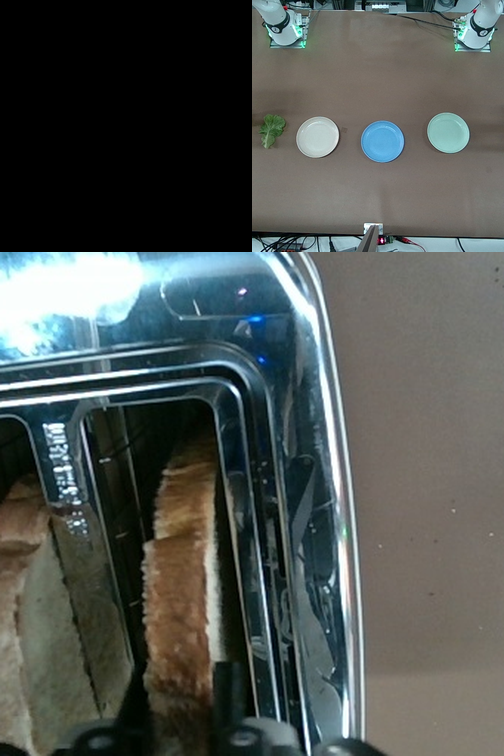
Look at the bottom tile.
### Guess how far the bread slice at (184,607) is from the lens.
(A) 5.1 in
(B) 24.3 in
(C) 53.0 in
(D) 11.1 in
(A)

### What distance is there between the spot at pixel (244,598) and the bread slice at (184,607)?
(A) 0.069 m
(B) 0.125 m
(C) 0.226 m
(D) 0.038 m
(D)

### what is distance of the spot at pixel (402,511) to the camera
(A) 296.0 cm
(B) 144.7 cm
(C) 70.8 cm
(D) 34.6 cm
(D)

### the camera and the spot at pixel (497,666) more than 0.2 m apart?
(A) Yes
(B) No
(A)

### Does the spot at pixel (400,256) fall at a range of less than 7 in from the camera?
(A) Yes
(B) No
(B)

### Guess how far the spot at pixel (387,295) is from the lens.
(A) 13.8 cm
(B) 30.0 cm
(B)

